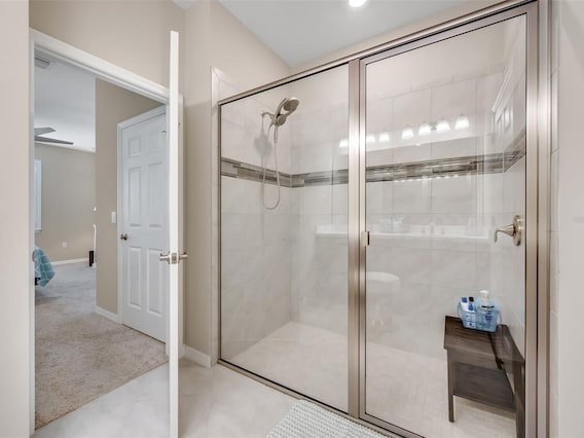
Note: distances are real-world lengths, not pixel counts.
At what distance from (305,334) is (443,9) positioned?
2675 millimetres

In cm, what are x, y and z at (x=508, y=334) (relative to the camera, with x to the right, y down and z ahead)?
(101, 54, 140)

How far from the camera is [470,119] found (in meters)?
1.66

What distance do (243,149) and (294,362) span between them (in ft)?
5.24

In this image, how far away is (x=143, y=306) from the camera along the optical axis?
263cm

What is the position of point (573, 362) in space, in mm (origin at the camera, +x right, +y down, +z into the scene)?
(977, 500, 1052)

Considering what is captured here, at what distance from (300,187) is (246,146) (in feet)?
1.73

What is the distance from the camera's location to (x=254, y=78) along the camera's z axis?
256 centimetres

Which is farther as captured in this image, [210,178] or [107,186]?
[107,186]

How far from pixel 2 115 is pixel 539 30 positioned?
83.8 inches

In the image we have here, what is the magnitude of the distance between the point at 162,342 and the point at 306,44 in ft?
9.77

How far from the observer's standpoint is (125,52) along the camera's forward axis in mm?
1850

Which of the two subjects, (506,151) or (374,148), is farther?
(374,148)

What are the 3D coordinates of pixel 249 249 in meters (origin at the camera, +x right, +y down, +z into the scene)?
(-0.33, 0.23, 2.23)

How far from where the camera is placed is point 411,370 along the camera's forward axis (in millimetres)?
1740

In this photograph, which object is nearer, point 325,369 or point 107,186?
point 325,369

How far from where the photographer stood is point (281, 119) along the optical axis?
7.26 feet

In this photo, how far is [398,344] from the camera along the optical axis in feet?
5.82

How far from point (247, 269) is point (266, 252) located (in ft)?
0.67

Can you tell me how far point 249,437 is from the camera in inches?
56.9

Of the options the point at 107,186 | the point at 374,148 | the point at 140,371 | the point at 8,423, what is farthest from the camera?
the point at 107,186

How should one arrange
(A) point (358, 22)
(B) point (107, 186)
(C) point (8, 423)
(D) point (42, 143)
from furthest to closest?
(D) point (42, 143)
(B) point (107, 186)
(A) point (358, 22)
(C) point (8, 423)

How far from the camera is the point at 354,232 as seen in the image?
5.38 ft
